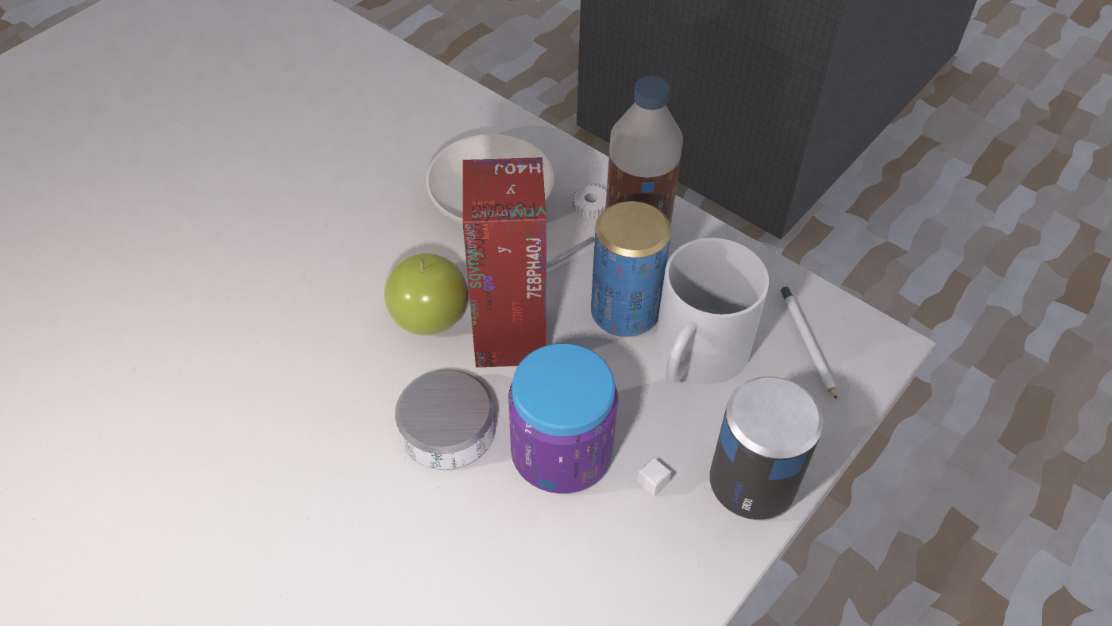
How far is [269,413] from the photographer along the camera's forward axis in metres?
0.908

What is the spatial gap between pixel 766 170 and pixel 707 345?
1167 mm

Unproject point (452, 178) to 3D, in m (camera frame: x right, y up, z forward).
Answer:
(-0.109, 0.142, 1.076)

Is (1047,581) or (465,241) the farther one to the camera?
(1047,581)

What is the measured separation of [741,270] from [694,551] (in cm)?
25.5

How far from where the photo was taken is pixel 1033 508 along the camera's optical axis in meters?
1.711

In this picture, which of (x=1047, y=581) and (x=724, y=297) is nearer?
(x=724, y=297)

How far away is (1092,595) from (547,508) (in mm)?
1182

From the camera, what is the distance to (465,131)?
3.732ft

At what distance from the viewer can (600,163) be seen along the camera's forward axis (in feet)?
3.636

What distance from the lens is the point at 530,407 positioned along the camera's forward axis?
0.790 meters

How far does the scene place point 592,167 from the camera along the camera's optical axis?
43.48 inches

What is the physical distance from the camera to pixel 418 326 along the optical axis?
0.923 m

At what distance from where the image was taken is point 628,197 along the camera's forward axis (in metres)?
0.959

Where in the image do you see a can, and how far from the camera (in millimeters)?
[629,268], 881 millimeters

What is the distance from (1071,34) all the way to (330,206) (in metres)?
2.156

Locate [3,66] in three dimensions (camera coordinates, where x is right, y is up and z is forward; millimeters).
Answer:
(-649, 290, 1199)

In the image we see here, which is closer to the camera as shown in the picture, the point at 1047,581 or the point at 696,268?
the point at 696,268

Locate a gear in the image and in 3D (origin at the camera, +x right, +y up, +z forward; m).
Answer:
[587, 195], at (0.033, 0.122, 1.067)
